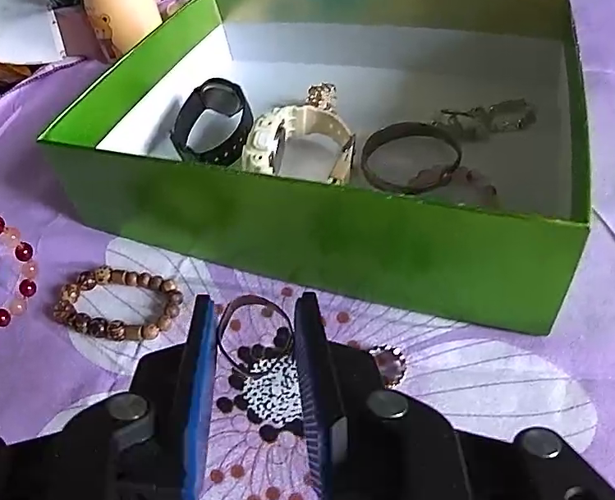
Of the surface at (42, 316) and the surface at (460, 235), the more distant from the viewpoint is the surface at (42, 316).
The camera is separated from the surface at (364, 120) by 33.0 cm.
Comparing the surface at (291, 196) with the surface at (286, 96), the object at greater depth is the surface at (286, 96).
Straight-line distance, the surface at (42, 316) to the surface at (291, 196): 17.1 cm.
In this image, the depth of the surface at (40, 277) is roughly 28.2 cm.
